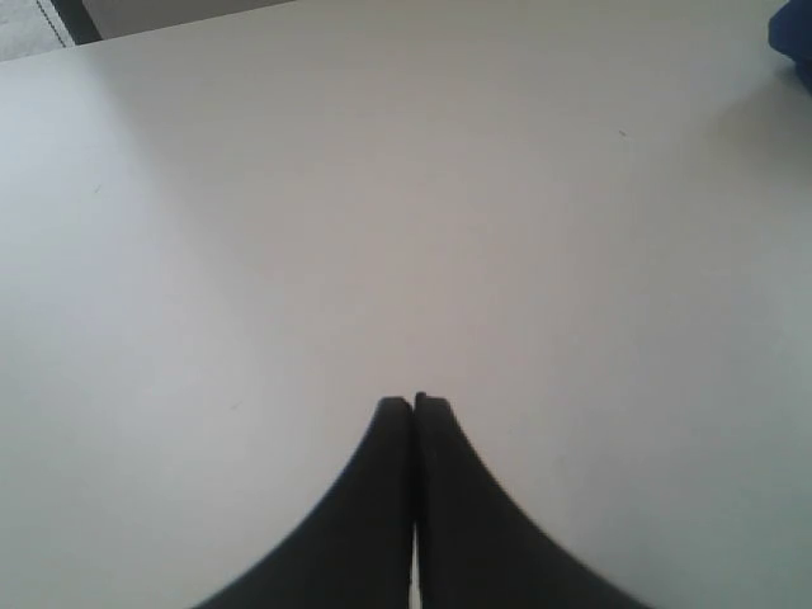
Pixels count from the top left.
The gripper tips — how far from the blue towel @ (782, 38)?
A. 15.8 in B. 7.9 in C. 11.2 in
A.
